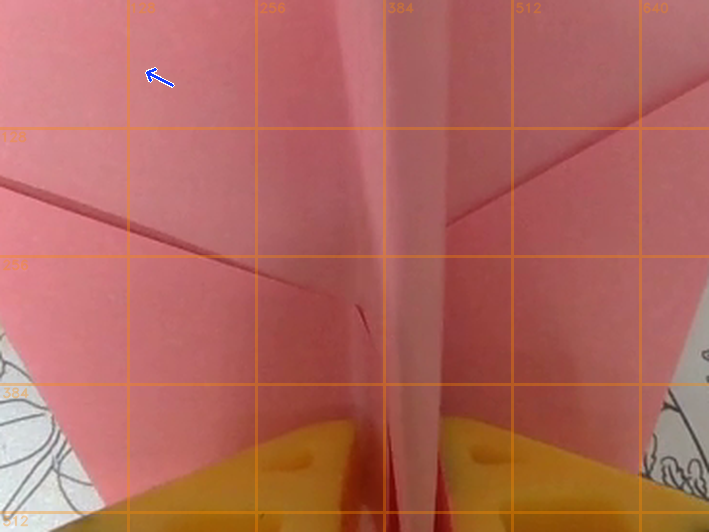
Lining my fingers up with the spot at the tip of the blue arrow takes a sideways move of 3 centimeters left.
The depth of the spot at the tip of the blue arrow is 9 centimeters.
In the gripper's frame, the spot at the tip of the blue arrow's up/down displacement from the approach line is 4 centimeters up.
